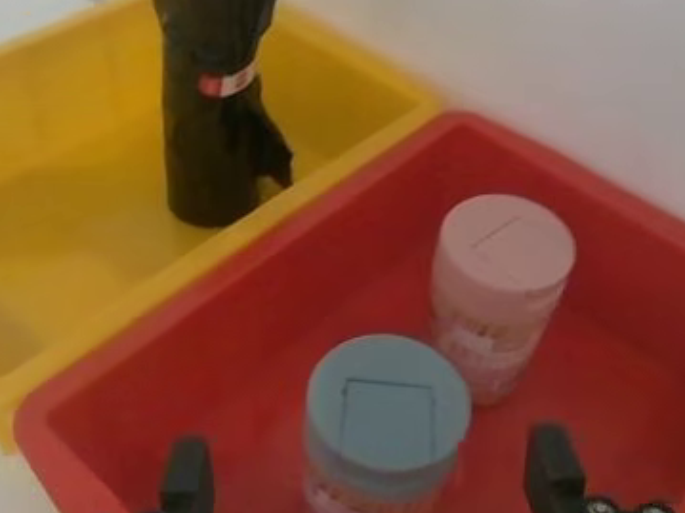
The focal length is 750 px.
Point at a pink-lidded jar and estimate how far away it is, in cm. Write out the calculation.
Location: (502, 262)
Edges: (433, 273), (548, 319)
Span in the image = √((548 - 433)² + (319 - 273)²) = 124 px
Real span ≈ 4.6 cm
Distance = focal length × real span / span in the image = 750 × 4.6 / 124 = 27.8 cm
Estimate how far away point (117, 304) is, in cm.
25.7
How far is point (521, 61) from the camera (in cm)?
33.4
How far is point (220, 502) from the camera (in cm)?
28.6
